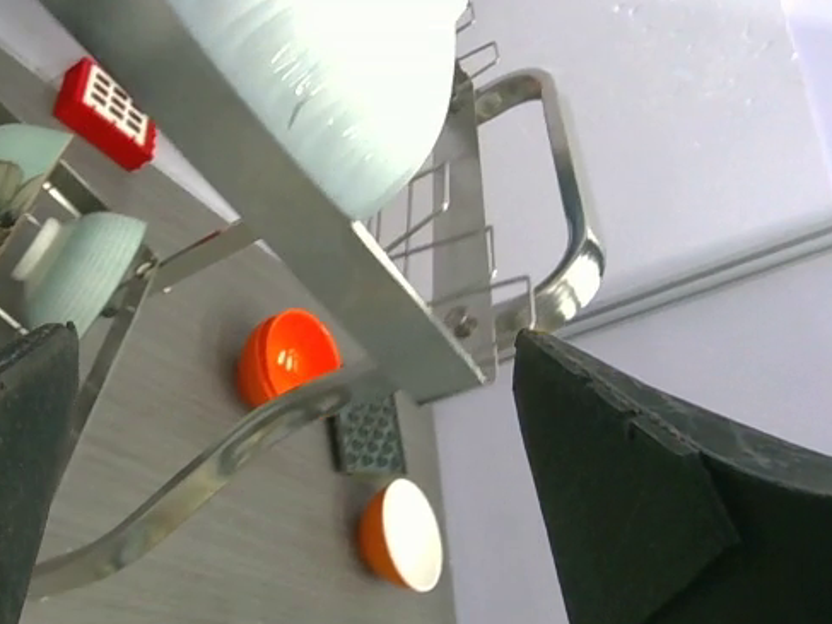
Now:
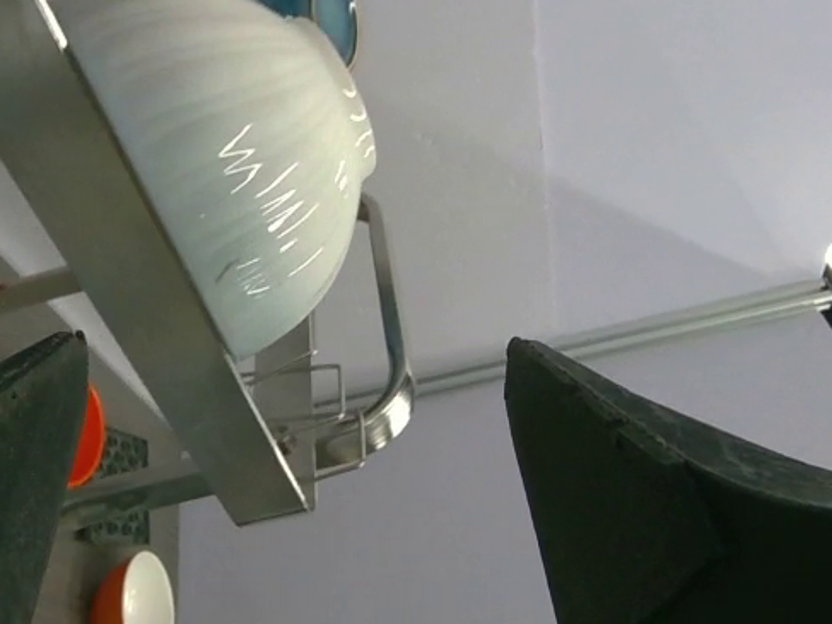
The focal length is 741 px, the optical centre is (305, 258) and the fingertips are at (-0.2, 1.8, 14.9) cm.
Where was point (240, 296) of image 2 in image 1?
[320, 136]
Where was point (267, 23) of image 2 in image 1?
out of view
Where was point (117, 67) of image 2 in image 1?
out of view
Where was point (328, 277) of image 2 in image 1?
[440, 119]
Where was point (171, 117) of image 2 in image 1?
out of view
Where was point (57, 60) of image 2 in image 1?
out of view
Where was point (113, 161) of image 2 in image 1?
[173, 29]
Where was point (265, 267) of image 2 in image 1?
[340, 103]
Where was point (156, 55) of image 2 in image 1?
out of view
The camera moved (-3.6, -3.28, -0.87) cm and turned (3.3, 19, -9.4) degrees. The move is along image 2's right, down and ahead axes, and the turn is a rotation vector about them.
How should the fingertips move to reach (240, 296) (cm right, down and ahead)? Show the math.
In image 1: (320, 136)
Lens distortion: small
Without the rotation = (320, 136) rotated by (-3.3, -19, 9.4) degrees = (86, 159)
Parallax in x = 86 − 240 = -154 px
Pixels from centre = 86 − 305 = -219 px
Depth = (focal length × move right − pixels from centre × move ahead) / parallax = (741 × (-3.6) − (-219) × (-0.87)) / (-154) = (-2667.6 − 190.53) / (-154) = -2858.13 / (-154) = 18.6 cm
Right of the camera = (x − centre x) × depth / focal length = (240 − 305) × 18.6 / 741 = -1.6 cm
Down from the camera = (y − centre y) × depth / focal length = (296 − 258) × 18.6 / 741 = 1.0 cm
Offset = (right, down, depth) − fingertips = (-1.6, 1.0, 18.6) − (-0.2, 1.8, 14.9) = (-1.4, -0.8, 3.7) cm
If I closed now, would that point be between the fingertips? no
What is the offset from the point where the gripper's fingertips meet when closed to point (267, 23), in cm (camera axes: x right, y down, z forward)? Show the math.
In image 1: out of view, so can't triangulate
Depth by eye ≈ 19.5 cm
Right of the camera = (x − centre x) × depth / focal length = (267 − 305) × 19.5 / 741 = -1.0 cm
Down from the camera = (y − centre y) × depth / focal length = (23 − 258) × 19.5 / 741 = -6.2 cm
Offset = (right, down, depth) − fingertips = (-1.0, -6.2, 19.5) − (-0.2, 1.8, 14.9) = (-0.8, -8.0, 4.6) cm
If I closed now, would that point be between the fingertips? no
